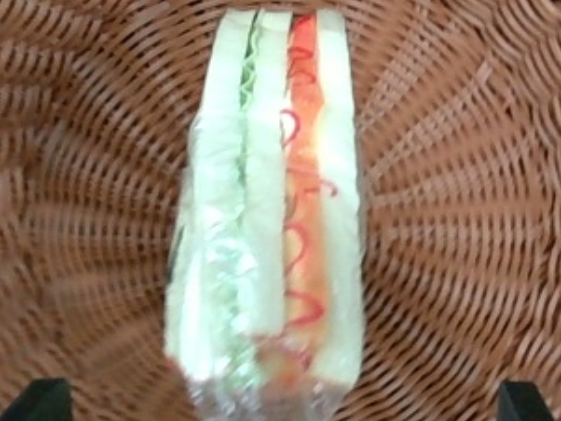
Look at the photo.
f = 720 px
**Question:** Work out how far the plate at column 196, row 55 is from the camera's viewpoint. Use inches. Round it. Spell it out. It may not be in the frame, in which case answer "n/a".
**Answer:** n/a

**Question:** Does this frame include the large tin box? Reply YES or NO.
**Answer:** NO.

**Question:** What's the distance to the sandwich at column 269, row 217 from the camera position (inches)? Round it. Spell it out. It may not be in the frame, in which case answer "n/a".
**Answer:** Nine inches.

